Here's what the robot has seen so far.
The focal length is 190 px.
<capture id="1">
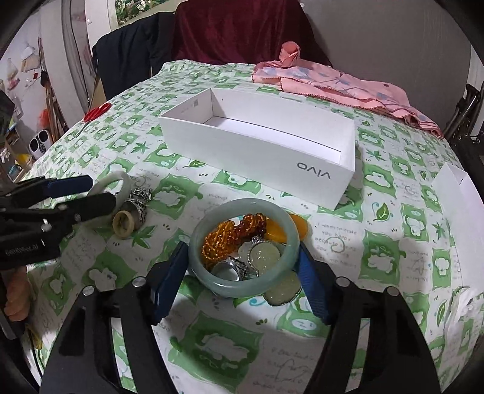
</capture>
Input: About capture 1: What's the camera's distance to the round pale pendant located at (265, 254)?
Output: 10.1 cm
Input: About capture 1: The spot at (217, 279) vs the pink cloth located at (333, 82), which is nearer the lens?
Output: The spot at (217, 279)
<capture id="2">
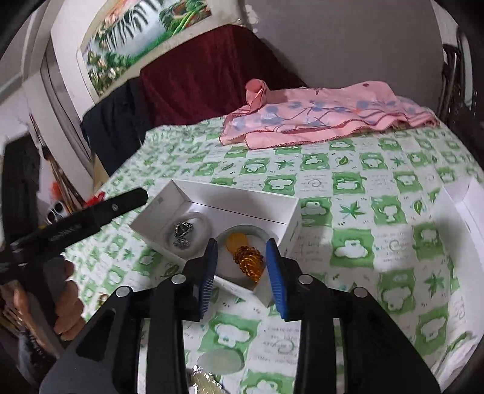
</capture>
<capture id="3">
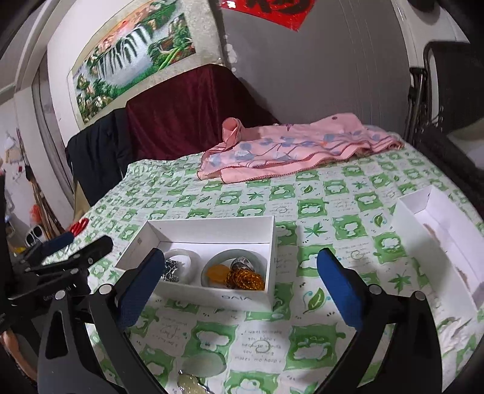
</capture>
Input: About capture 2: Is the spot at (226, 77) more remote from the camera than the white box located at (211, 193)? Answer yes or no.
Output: Yes
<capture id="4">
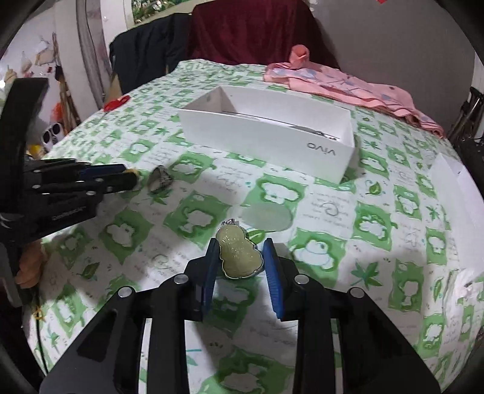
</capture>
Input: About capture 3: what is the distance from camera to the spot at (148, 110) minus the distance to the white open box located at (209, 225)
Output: 33.6 cm
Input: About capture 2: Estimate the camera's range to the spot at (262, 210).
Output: 19.8 cm
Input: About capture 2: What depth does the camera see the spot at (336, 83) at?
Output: 50.9 cm
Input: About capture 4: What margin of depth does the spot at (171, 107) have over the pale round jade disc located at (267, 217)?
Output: 15.6 cm
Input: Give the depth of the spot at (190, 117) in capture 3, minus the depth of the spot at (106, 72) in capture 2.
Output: -15.8 cm
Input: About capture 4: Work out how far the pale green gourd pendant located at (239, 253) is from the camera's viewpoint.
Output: 11.9 cm
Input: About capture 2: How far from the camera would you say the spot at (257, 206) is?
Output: 19.9 cm
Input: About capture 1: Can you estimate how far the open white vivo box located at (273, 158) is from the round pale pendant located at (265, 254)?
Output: 7.2 cm
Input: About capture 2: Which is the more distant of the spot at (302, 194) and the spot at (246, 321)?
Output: The spot at (302, 194)
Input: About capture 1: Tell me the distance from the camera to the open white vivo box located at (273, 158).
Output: 13.6 cm
